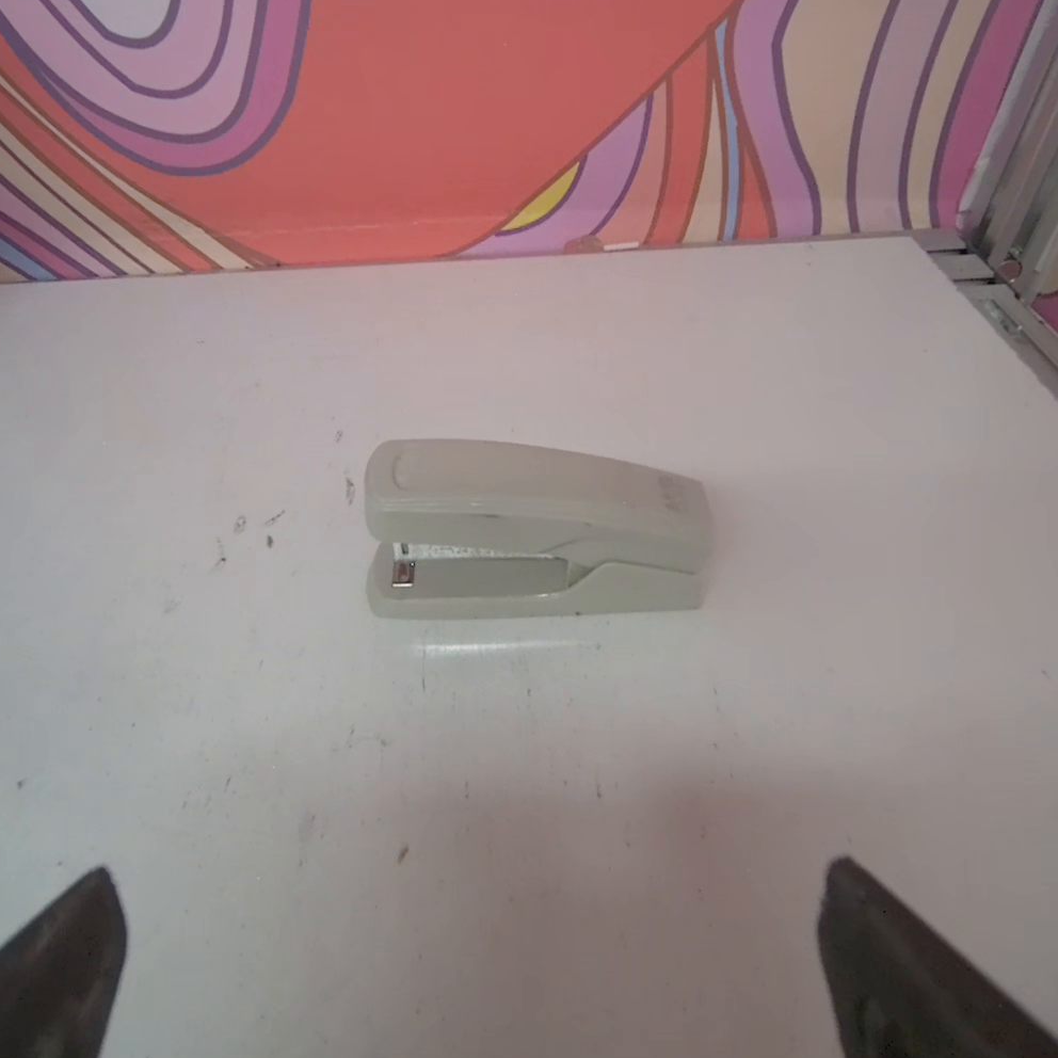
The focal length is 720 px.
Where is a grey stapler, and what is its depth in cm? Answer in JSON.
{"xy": [533, 531], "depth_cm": 21.4}
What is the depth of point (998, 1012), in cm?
7.0
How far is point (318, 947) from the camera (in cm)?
16.6
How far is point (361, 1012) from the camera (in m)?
0.157
